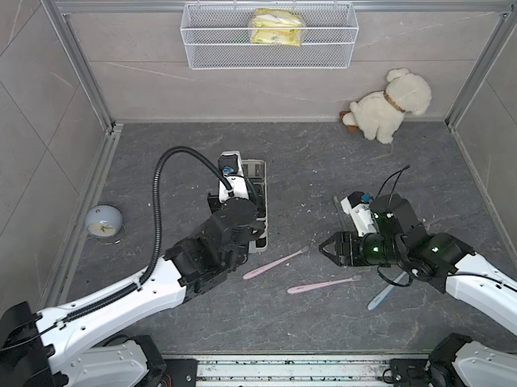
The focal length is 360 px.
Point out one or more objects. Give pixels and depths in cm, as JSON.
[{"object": "white plush dog toy", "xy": [375, 114], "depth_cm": 111.9}, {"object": "white wire mesh basket", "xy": [248, 36], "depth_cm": 89.6}, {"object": "yellow wipes packet", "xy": [271, 26], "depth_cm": 89.0}]
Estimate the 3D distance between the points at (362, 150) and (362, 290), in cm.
45.5
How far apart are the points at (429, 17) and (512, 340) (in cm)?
80.2
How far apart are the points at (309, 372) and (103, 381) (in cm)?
41.8
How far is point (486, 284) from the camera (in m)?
0.507
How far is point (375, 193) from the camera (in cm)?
105.6
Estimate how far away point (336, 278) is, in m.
0.889
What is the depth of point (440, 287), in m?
0.562
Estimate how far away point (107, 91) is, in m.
1.184
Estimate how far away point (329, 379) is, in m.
0.764
